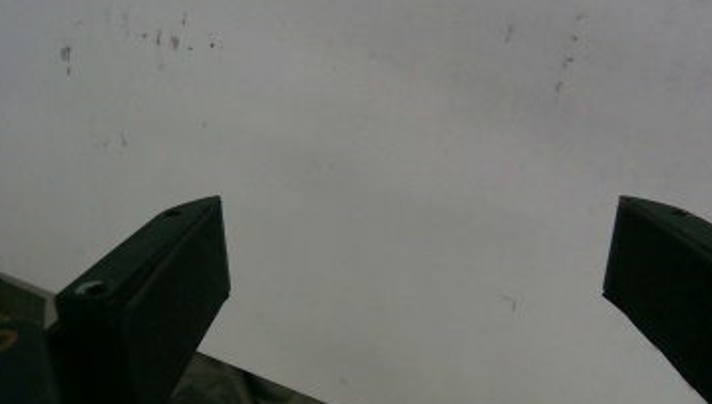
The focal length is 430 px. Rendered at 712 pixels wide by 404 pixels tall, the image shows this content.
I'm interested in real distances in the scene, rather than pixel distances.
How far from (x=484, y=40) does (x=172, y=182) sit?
0.187 meters

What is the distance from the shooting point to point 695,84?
16.9 cm

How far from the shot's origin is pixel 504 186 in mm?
202

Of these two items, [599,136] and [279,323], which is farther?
[279,323]

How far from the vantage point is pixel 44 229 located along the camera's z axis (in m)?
0.296

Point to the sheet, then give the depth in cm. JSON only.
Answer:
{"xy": [402, 152], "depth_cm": 21.2}

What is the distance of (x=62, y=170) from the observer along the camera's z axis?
0.913ft

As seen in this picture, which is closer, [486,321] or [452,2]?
[452,2]

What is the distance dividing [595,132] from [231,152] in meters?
0.182

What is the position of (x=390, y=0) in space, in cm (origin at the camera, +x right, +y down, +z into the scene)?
(1.6, -9.3, 19.6)

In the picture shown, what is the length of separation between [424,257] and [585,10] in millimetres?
134

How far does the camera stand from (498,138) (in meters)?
0.197

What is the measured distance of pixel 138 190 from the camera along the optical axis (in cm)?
26.5

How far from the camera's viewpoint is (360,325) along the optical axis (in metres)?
0.243

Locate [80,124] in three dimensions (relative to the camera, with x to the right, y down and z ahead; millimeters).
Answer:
(-165, -47, 265)

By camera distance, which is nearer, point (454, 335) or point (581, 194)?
point (581, 194)

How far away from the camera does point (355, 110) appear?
8.40 inches
